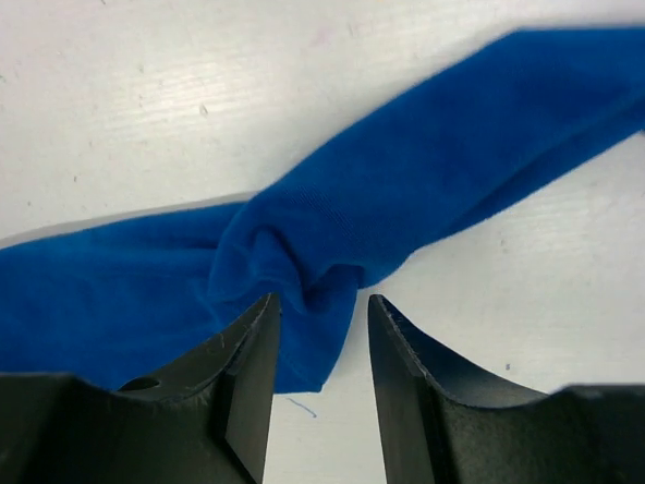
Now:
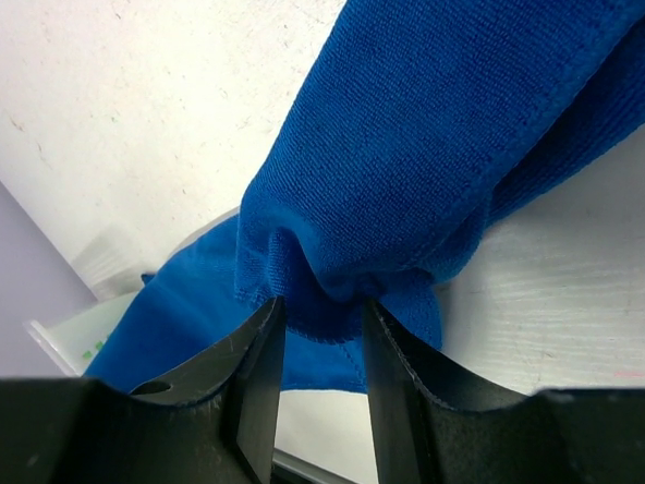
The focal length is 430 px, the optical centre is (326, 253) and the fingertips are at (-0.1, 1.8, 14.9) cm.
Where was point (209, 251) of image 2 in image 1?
[105, 244]
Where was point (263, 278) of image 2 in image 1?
[246, 274]
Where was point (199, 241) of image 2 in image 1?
[91, 233]
